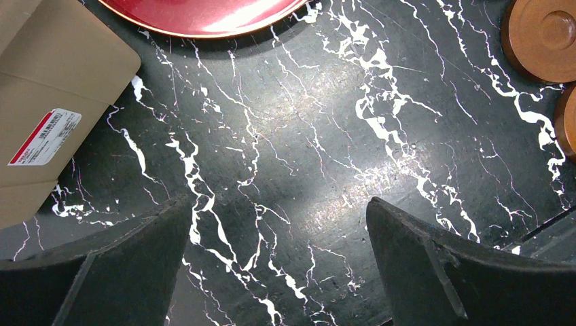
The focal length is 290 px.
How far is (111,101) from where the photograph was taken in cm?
27.9

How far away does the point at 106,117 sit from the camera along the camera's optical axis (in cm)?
29.7

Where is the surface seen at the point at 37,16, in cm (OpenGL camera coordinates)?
(-13.7, 8.3, -16.2)

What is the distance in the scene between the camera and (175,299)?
0.993 ft

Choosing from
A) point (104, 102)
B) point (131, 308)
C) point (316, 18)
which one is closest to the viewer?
point (131, 308)

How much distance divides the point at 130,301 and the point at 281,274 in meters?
0.230

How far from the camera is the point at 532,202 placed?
0.310m

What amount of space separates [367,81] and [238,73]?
134 mm

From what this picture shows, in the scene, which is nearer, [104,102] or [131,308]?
[131,308]

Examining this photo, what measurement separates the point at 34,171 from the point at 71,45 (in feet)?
0.393

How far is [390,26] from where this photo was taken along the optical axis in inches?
11.90

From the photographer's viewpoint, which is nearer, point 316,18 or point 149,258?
point 149,258

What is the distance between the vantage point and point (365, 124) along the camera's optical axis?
0.304 metres

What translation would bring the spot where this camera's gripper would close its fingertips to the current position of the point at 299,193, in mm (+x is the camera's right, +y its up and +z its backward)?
(20, -11, -154)

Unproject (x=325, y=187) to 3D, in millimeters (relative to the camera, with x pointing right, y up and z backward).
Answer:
(44, -23, -304)

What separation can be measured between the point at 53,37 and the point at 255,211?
0.691 ft

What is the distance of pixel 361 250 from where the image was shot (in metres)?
0.306

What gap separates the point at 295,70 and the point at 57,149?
0.756 feet

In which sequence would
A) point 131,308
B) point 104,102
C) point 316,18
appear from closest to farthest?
point 131,308 < point 104,102 < point 316,18

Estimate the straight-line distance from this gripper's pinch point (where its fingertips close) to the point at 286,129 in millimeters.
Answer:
162

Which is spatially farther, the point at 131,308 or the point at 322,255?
the point at 322,255

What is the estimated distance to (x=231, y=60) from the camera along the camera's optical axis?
299mm

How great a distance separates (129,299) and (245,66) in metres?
0.254

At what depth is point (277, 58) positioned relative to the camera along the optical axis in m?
0.300

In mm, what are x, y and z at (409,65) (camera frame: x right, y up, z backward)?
(132, 104, -304)

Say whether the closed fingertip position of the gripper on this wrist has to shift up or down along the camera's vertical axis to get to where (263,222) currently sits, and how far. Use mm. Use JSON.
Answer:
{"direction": "down", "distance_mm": 41}

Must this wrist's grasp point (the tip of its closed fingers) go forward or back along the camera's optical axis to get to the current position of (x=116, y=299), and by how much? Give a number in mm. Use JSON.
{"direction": "back", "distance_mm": 66}
